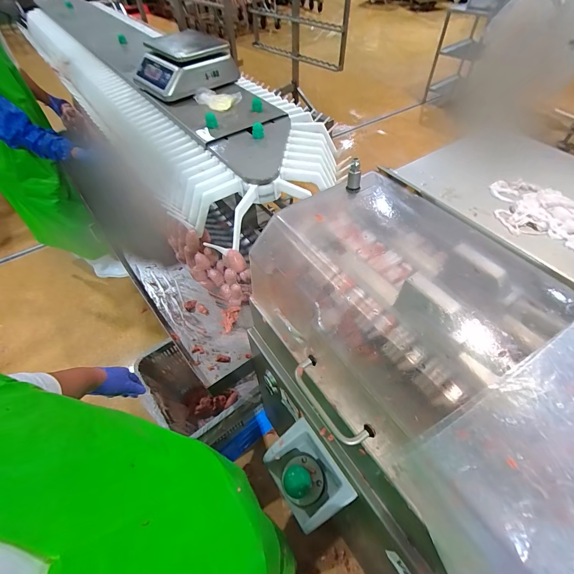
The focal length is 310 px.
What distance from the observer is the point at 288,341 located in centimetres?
53.7

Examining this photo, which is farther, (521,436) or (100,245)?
(100,245)

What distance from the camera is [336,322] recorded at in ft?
1.646

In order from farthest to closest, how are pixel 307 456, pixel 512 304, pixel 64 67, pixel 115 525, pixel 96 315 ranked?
pixel 96 315 → pixel 64 67 → pixel 307 456 → pixel 512 304 → pixel 115 525

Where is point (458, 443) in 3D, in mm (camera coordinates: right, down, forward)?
(166, 151, 301)

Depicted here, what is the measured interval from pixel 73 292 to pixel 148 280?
118.5 centimetres

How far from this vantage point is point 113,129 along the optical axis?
113.7 cm

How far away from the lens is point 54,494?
8.15 inches

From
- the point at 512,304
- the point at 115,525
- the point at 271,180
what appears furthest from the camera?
the point at 271,180

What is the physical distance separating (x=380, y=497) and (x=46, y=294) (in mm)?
2125

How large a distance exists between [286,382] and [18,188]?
162.5cm

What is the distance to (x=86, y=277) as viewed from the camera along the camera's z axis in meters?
1.938

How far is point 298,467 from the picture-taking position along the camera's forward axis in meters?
0.573

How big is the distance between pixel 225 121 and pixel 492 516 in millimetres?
991

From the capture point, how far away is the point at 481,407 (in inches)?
11.53

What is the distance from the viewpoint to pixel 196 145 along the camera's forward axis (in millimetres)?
847

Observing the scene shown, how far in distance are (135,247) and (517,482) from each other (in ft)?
5.521

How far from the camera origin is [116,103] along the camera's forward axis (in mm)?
1098

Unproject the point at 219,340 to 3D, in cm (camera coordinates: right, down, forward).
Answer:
(-20.2, 16.0, 92.9)

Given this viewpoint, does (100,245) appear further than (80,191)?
Yes

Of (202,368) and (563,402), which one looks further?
(202,368)

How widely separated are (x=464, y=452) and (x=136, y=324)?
5.860ft

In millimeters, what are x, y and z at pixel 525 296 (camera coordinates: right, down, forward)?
(305, 12, 397)
